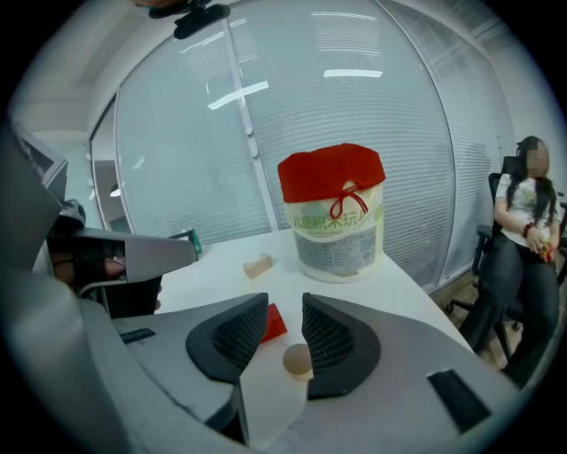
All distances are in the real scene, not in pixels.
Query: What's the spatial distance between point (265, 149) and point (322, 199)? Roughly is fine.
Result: approx. 44 cm
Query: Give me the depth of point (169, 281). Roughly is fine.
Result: approx. 31 cm
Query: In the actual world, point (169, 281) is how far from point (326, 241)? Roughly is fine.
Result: approx. 44 cm
